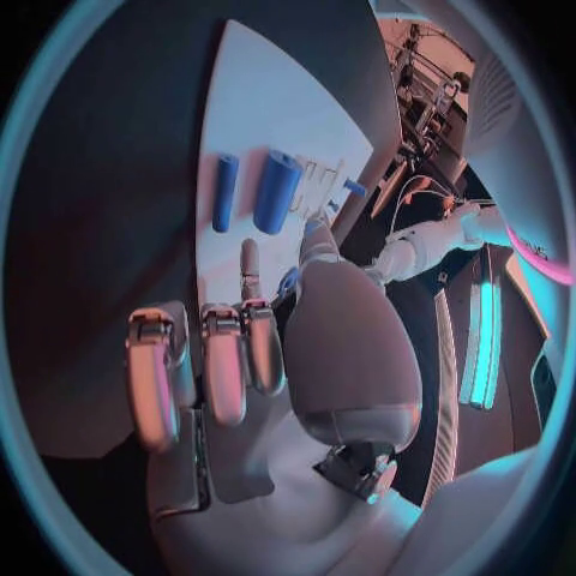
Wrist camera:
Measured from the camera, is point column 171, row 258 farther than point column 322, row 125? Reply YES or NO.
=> NO
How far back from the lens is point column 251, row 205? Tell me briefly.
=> I'd estimate 15.4 cm.
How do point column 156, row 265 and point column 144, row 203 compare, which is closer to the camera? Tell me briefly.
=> Point column 144, row 203 is nearer.
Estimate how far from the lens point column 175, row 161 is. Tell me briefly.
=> 7.9 cm, roughly.
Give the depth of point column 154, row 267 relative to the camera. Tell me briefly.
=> That's 10.9 cm.
